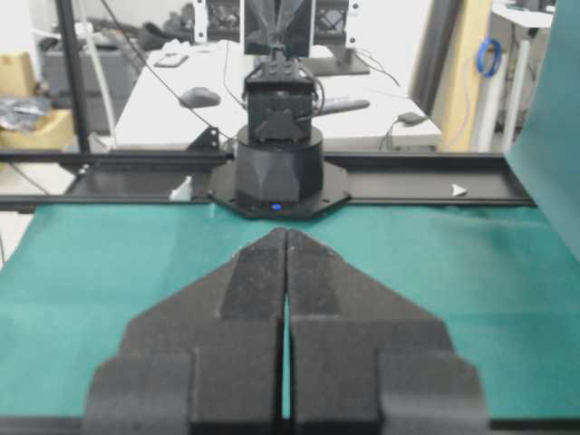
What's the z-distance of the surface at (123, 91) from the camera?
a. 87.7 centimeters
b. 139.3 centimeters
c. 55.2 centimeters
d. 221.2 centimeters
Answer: d. 221.2 centimeters
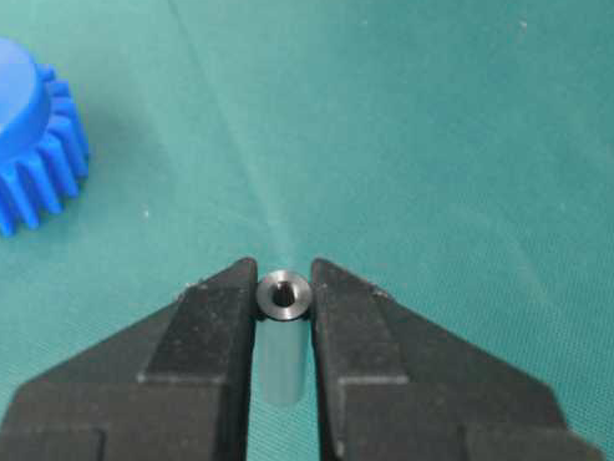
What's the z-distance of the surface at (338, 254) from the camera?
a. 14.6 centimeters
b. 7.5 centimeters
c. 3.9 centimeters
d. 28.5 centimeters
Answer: d. 28.5 centimeters
